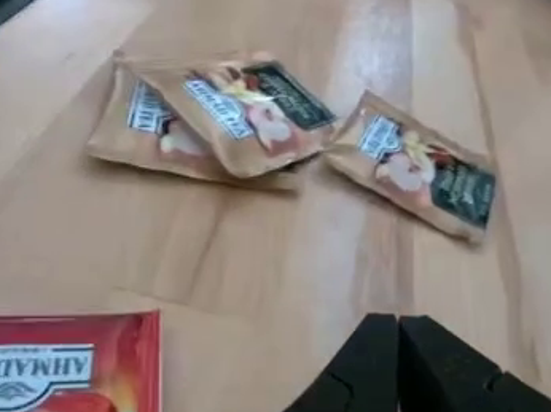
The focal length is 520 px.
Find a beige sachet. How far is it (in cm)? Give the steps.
Position in the image: (390, 153)
Edge pixels: (343, 126), (490, 209)
Size in the image = √((490 − 343)² + (209 − 126)²) = 169 px
True size ≈ 7.6 cm
Distance from the camera = focal length × true size ÷ size in the image = 520 × 7.6 ÷ 169 = 23.4 cm
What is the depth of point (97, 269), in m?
0.15
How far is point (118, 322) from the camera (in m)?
0.14
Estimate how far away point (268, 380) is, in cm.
14.4
